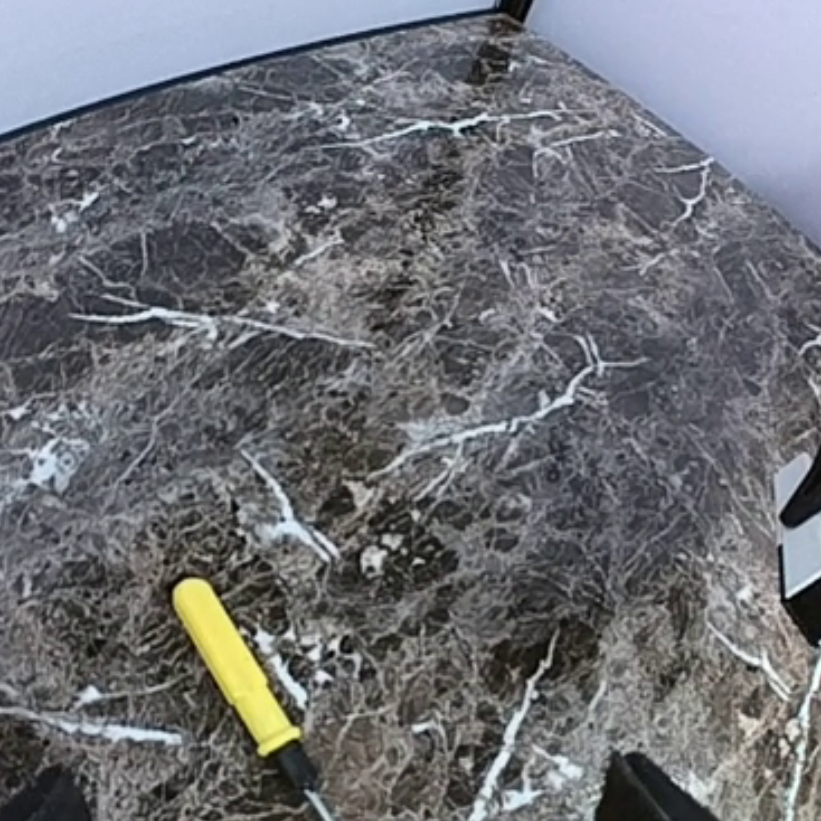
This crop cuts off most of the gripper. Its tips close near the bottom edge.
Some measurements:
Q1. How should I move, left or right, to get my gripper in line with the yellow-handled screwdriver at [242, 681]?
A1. Left.

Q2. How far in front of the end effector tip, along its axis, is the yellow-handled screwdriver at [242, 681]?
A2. 16.0 centimetres.

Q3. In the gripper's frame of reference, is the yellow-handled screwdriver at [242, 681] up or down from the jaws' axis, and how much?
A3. Down by 13.6 centimetres.

